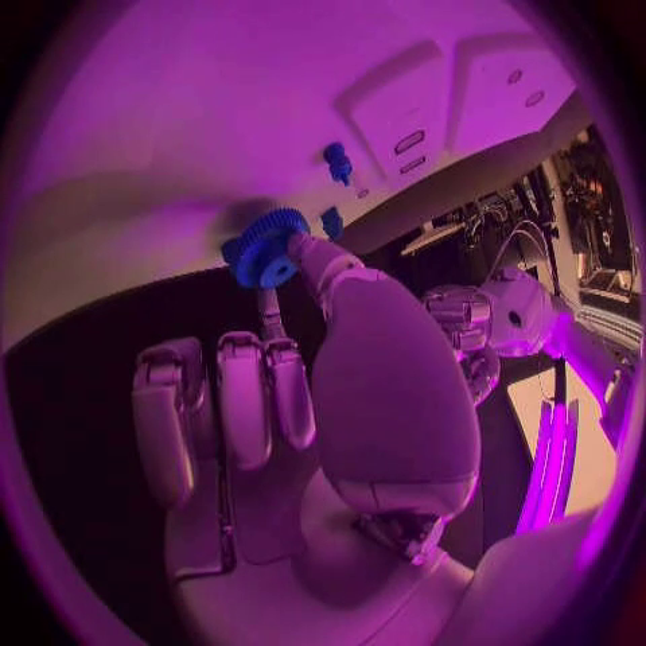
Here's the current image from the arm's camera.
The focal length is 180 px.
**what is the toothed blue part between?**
it's between the robot hand's thumb and a finger.

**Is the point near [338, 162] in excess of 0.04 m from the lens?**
Yes

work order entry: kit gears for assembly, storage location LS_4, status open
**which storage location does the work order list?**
LS_4

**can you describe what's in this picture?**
a robot hand under purple light pinches a blue gear near a pale surface with more blue parts on it, with another robot hand off to the right.

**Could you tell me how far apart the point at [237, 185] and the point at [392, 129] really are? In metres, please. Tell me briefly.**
Roughly 0.094 m.

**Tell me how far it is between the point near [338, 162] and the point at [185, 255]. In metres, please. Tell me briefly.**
Close to 0.124 m.

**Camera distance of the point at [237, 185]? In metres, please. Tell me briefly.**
It's 0.087 m away.

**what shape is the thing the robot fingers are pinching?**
round, with teeth around the rim

